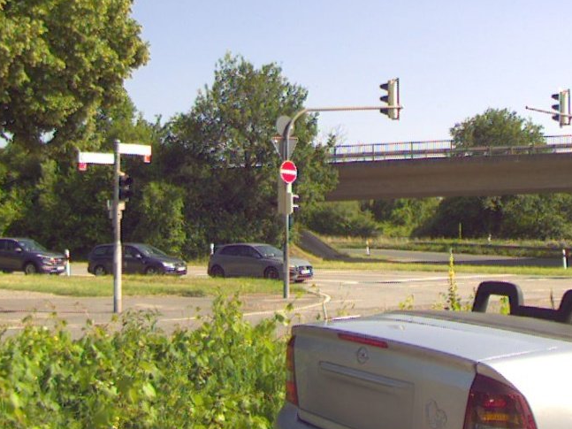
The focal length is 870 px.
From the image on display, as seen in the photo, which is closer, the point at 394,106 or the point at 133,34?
the point at 133,34

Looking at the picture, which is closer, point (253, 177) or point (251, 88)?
point (251, 88)

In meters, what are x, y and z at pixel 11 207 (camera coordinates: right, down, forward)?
(-16.90, -0.43, 52.77)

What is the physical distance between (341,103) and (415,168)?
34.5 meters

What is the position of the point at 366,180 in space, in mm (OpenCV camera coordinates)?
(5421, -2235, 60183)

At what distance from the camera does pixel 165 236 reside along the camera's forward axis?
48.4 metres

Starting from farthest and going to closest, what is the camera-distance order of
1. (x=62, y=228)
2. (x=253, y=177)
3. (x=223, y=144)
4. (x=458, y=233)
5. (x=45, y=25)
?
1. (x=458, y=233)
2. (x=253, y=177)
3. (x=62, y=228)
4. (x=223, y=144)
5. (x=45, y=25)

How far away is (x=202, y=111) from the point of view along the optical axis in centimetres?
4969

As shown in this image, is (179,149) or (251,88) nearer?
(251,88)

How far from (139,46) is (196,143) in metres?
27.0

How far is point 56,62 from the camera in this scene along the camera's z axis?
20.2 metres

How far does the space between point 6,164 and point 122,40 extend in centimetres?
3650

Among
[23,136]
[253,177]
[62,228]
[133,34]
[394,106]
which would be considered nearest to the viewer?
[133,34]

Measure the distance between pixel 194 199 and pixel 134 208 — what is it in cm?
364

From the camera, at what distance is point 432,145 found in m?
57.3

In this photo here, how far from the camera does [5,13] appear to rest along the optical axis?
21.3m

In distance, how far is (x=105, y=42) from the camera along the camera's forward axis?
73.5 ft

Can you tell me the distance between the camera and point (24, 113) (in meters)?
23.7

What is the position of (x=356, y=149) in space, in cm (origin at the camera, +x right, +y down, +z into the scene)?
(463, -415, 5819)

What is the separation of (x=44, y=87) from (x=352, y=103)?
9.63 metres

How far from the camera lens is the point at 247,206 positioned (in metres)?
54.3

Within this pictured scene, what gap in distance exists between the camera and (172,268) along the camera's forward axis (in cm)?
3272

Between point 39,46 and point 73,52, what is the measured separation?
2.79ft
